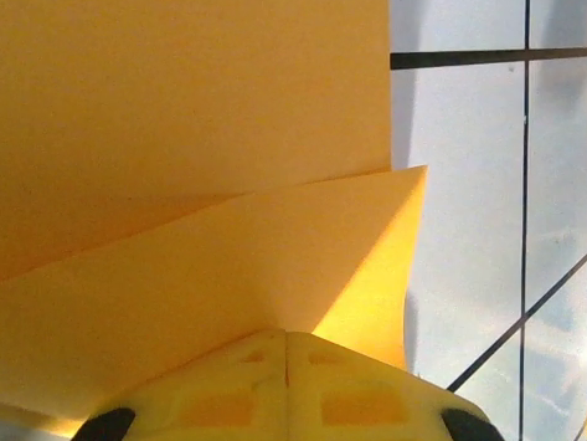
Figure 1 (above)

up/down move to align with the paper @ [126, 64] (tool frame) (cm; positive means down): -5.6
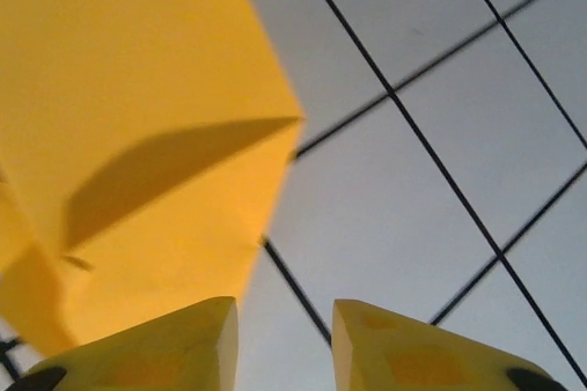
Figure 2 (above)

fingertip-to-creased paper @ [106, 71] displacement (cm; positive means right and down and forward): [-5.7, -3.1, 7.4]
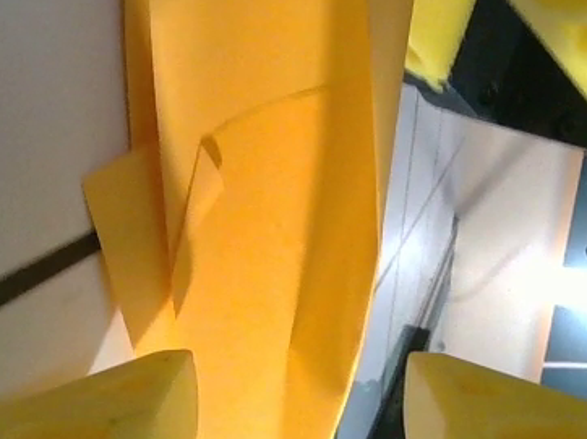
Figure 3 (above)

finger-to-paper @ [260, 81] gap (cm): 4.5
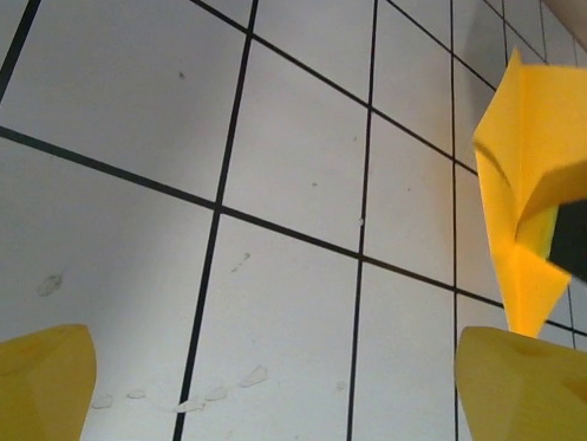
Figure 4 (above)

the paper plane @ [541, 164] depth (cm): 29.4
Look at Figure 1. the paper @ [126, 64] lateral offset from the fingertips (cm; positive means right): -2.2
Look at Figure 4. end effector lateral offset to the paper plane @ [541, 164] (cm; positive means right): 17.1
